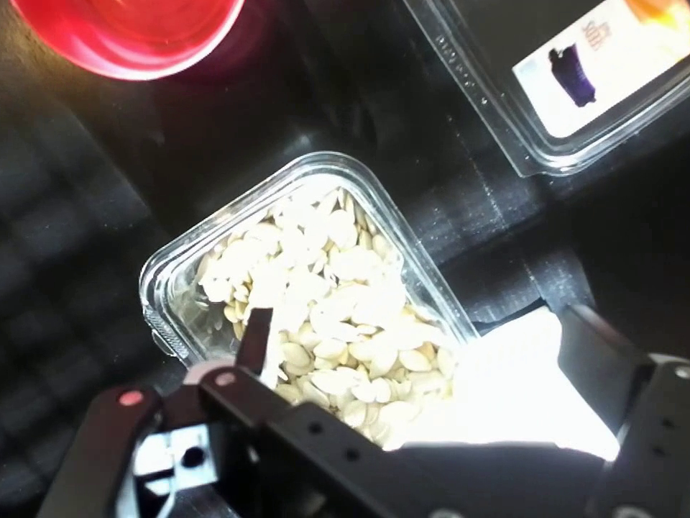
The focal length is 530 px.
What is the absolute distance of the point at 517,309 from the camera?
0.355m

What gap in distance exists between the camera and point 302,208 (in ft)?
1.027

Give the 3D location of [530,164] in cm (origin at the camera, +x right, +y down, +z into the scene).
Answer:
(11.1, -5.7, 32.3)

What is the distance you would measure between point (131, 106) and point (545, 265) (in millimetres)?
275

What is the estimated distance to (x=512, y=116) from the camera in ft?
1.028

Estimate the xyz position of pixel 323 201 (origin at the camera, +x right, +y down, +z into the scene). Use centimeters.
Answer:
(-1.3, -3.4, 31.3)

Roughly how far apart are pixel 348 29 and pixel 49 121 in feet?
0.609

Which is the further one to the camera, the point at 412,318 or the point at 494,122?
the point at 412,318

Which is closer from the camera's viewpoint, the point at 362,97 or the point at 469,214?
the point at 362,97

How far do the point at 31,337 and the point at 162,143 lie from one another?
17.1 cm

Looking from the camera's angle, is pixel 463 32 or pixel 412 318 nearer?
pixel 463 32

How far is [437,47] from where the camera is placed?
30.0 cm

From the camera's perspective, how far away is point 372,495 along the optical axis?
0.242ft

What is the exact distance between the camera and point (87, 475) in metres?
0.084

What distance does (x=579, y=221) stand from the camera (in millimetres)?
335

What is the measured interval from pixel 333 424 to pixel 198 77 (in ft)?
0.864

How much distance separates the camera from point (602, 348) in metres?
0.140
